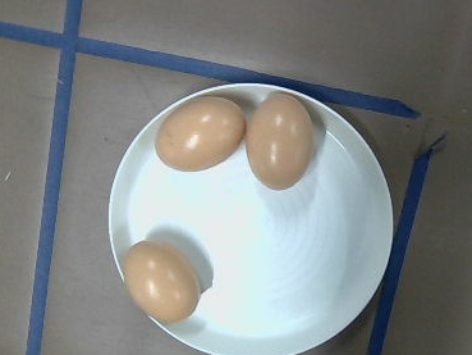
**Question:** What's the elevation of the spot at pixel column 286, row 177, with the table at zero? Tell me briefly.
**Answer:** It's 27 millimeters up.

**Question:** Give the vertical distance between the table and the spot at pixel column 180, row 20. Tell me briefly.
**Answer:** It's 0 millimeters up.

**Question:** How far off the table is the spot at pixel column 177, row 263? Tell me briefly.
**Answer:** It's 24 millimeters up.

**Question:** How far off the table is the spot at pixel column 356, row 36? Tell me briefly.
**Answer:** Its height is 0 millimeters.

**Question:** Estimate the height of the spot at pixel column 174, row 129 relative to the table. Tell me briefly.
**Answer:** Its height is 34 millimeters.

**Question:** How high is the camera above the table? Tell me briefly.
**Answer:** The camera is at 388 millimeters.

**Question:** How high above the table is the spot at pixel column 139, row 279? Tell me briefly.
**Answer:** It's 32 millimeters up.

